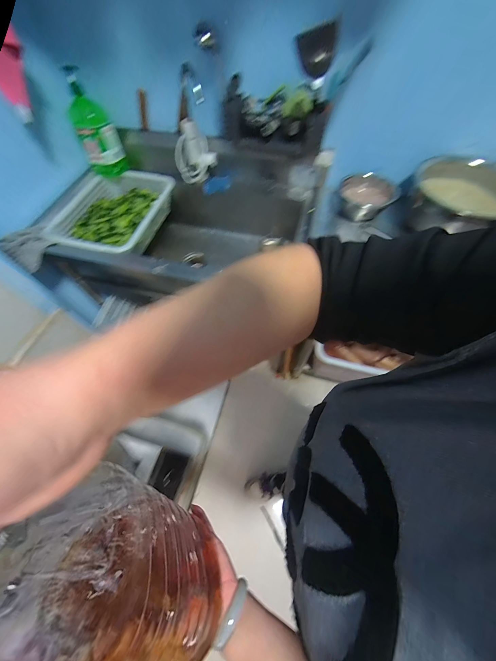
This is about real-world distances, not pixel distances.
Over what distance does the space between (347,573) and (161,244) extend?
1235mm

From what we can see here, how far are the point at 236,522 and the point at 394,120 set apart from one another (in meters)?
1.655

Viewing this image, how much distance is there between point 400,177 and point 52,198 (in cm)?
141.0

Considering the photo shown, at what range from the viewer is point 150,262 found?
2.574 ft

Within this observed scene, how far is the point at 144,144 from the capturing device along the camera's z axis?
1.068 meters

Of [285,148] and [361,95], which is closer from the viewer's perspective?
[361,95]

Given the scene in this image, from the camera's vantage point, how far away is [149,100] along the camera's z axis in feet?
3.013

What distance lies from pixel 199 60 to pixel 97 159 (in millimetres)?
543

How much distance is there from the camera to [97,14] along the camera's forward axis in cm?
74.3

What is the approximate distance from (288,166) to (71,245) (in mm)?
851

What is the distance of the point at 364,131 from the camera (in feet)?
2.256

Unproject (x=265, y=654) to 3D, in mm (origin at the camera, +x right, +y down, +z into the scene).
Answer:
(20, 368, 271)

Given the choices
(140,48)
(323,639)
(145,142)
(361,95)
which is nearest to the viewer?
(323,639)

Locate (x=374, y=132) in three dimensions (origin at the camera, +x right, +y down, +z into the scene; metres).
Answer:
(0.362, -0.567, 0.683)

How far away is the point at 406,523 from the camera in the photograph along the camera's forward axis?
0.541 feet

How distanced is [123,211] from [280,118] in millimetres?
703

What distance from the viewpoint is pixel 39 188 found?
37.04 inches

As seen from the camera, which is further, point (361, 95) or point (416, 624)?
point (361, 95)

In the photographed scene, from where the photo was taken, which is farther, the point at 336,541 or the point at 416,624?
the point at 336,541

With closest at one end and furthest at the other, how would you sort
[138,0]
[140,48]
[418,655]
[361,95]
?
[418,655] < [361,95] < [138,0] < [140,48]

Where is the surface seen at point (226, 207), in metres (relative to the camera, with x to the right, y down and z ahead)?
(-0.092, -0.535, 1.033)

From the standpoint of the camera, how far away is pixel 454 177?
2.553ft

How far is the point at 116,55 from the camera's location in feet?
2.688
